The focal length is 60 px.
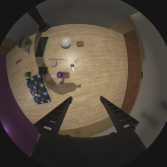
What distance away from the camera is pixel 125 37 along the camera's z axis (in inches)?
13.52

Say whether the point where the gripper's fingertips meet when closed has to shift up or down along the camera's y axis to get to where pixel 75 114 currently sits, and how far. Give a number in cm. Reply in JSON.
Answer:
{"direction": "down", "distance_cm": 26.2}

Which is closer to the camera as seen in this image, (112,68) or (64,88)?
(64,88)

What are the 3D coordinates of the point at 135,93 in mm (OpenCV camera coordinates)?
(569, 107, 432)

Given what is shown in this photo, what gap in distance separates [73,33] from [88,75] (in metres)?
0.323

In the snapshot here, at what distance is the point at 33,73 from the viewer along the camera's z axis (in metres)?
0.286

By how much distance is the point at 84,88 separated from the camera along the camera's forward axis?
41.8 cm

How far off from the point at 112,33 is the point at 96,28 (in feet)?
0.543

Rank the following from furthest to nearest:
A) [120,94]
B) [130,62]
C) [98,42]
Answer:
1. [120,94]
2. [130,62]
3. [98,42]

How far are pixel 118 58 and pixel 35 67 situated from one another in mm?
683

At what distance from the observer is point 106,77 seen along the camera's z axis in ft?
1.447

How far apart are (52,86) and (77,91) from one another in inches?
7.07

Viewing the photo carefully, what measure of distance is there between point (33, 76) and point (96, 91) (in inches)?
19.41

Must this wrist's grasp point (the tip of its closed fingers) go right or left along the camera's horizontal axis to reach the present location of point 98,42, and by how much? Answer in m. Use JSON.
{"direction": "right", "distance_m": 0.106}

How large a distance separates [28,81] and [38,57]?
18.7cm

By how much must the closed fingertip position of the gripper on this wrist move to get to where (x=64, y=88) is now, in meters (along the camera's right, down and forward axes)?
(-0.137, -0.003, 0.241)

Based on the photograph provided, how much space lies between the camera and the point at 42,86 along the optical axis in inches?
12.34

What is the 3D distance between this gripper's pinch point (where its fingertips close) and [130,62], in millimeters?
629

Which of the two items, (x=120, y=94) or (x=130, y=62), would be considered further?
(x=120, y=94)

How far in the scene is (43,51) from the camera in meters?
0.261

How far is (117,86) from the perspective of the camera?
0.506 metres

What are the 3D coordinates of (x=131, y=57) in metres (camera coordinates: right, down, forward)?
(0.497, -0.274, 0.393)

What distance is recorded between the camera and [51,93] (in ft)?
1.200

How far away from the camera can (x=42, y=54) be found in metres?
0.268

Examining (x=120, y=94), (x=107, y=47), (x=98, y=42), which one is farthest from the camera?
(x=120, y=94)

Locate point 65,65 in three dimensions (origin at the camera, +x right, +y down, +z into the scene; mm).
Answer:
(-113, -113, 338)
